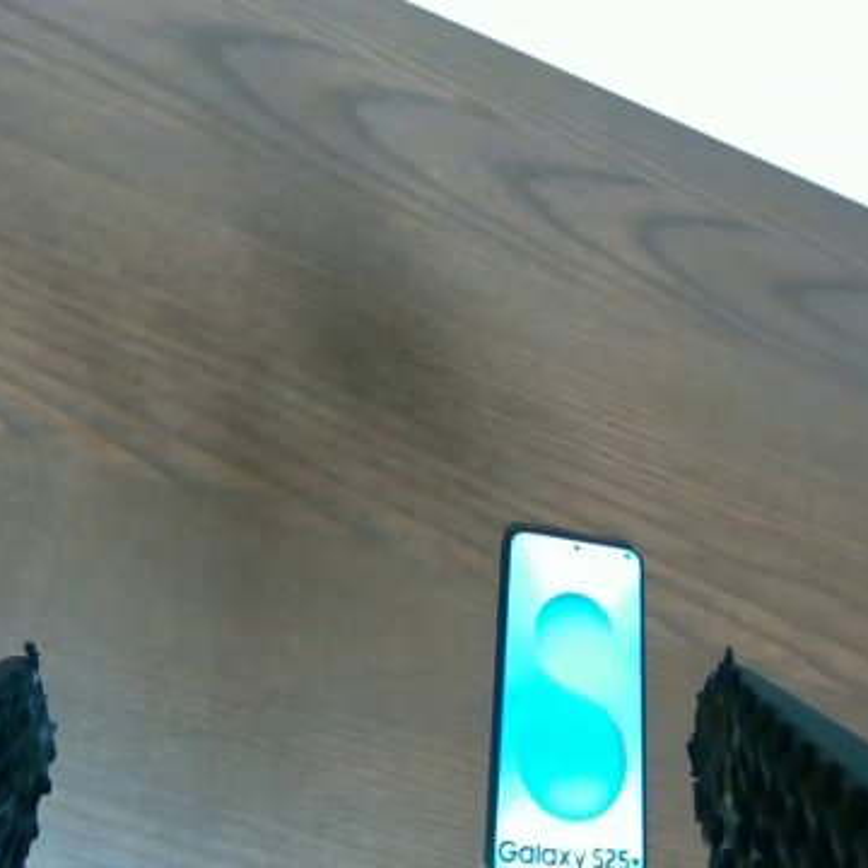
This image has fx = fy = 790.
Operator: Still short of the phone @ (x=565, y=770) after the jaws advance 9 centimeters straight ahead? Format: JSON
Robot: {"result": true}
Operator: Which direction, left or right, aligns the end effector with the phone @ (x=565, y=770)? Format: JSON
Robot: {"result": "right"}
